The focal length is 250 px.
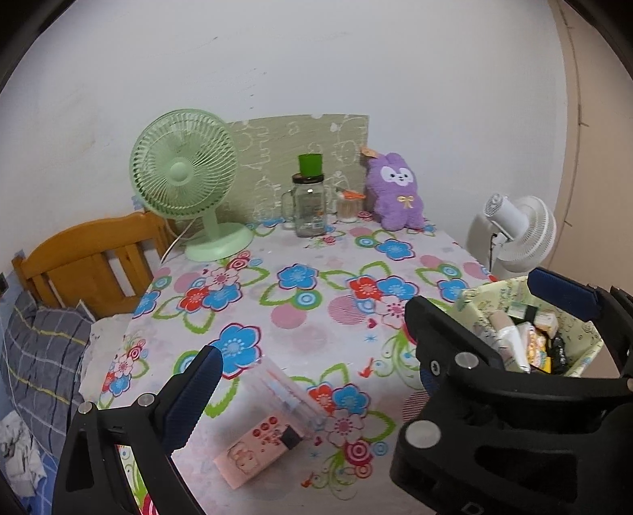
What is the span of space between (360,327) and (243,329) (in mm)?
164

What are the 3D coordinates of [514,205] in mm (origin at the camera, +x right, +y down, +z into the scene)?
(705, -203, 666)

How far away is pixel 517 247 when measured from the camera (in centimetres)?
62.0

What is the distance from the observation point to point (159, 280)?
0.453 metres

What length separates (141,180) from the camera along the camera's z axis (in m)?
0.359

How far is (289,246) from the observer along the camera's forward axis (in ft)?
1.761

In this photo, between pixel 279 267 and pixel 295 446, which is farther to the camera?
pixel 279 267

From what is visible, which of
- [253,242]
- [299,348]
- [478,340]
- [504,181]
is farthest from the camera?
[504,181]

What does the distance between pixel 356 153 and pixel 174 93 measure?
1.702 ft

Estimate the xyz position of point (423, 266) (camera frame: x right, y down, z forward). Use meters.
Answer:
(0.208, 0.015, 0.452)

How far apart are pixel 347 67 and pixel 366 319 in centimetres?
60.6

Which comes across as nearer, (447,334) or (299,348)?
(447,334)

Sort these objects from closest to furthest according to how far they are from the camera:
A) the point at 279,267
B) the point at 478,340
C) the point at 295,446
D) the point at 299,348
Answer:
the point at 478,340
the point at 295,446
the point at 299,348
the point at 279,267

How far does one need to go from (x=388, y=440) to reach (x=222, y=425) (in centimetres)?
17.5

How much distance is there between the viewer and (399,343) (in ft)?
0.981

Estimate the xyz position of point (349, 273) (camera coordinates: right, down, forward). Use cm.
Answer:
(6.0, 2.8, 44.0)

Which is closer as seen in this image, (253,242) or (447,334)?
(447,334)

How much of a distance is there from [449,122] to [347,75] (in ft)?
1.123

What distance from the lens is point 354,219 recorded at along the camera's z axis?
64.4 centimetres

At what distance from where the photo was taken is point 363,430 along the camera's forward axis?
0.662 ft

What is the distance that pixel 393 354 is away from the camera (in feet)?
0.933

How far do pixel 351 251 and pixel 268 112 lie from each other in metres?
0.403

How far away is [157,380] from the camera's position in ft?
0.818
